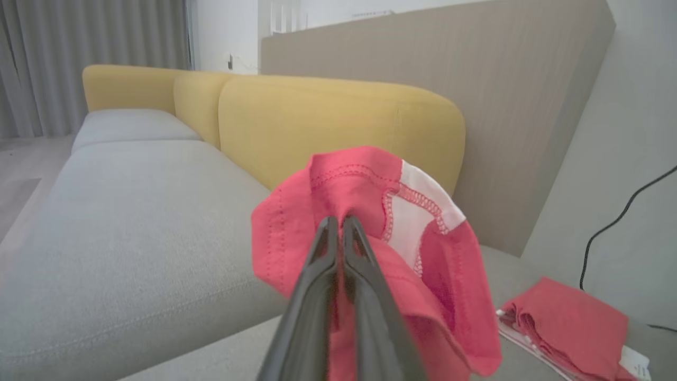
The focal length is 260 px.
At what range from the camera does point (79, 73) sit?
91.74 inches

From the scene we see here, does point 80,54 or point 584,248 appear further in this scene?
point 80,54

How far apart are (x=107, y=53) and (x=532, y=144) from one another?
3.54 metres

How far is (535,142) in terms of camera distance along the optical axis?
55.6cm

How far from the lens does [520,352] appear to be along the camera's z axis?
31.2 centimetres

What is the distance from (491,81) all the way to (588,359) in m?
0.57

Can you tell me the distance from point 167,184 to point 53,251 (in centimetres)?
31.0

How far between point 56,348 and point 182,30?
135.86 inches

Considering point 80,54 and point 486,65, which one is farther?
point 80,54

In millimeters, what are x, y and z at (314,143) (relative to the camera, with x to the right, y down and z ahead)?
(-62, -148, 651)

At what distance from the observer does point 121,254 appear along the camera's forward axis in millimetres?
424

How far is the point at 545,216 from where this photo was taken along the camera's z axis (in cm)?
77.7

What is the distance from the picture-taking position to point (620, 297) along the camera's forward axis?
0.66 meters

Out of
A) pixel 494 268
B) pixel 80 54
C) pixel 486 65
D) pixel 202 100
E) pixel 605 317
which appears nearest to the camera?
pixel 605 317

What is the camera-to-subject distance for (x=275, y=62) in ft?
4.54

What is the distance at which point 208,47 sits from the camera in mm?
2236

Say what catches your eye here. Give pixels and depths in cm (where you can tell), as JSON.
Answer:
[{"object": "black cable", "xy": [615, 221]}, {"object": "yellow backrest", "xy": [339, 121], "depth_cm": 57.7}]

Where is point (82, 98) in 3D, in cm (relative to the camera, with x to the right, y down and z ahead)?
(-252.5, -102.8, 241.3)
